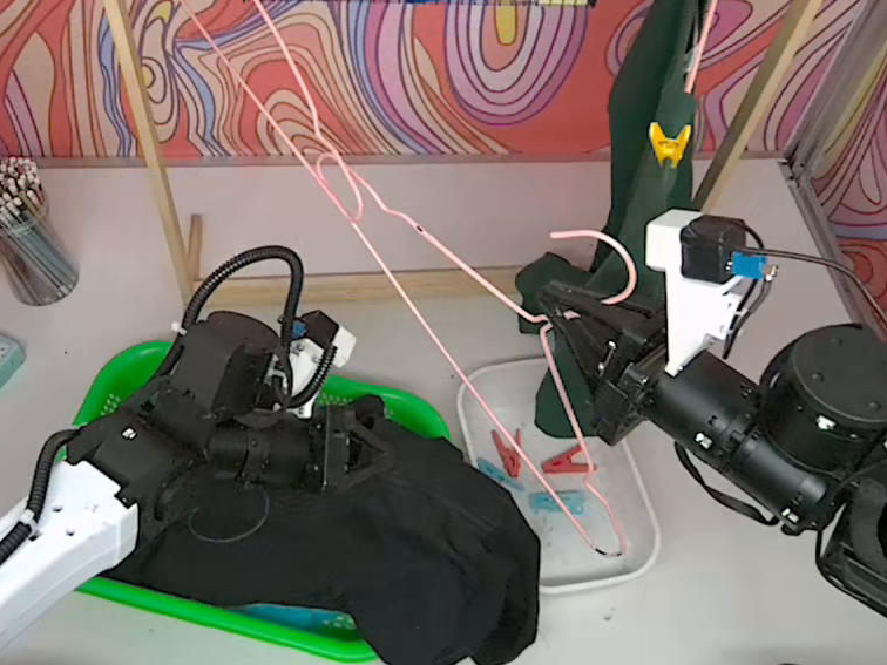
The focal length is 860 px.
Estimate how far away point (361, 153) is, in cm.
126.7
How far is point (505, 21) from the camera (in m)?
1.11
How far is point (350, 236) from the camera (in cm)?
70.6
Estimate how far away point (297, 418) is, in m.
0.69
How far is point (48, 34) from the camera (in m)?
1.10
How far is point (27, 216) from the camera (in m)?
0.96
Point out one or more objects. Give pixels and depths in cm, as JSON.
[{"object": "clear pencil cup", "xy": [11, 201], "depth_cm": 94.2}]
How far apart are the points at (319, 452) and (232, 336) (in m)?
0.12
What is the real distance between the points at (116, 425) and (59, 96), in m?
0.72
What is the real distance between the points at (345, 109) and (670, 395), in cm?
77.0
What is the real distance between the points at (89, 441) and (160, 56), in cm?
68.9
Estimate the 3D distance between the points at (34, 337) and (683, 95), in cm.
79.2
